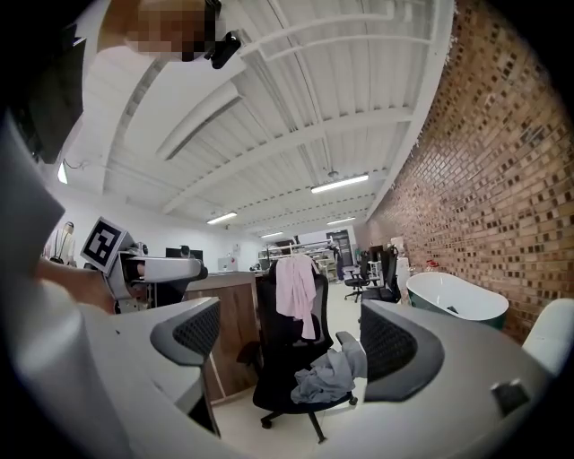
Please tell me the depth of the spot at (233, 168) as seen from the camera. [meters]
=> 2.10 meters.
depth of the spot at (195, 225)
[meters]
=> 4.19 meters.
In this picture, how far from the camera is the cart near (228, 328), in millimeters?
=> 725 millimeters.
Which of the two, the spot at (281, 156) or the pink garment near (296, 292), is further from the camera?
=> The spot at (281, 156).
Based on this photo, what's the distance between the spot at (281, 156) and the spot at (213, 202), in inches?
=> 94 inches.
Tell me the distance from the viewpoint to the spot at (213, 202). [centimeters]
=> 345 centimeters.
